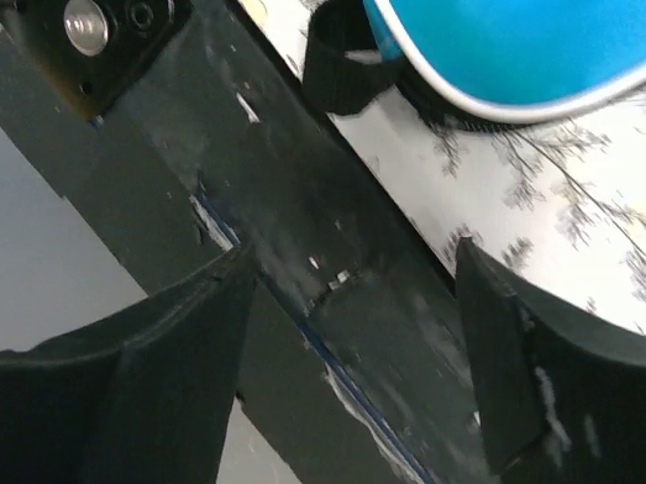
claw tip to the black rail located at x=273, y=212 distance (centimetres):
5
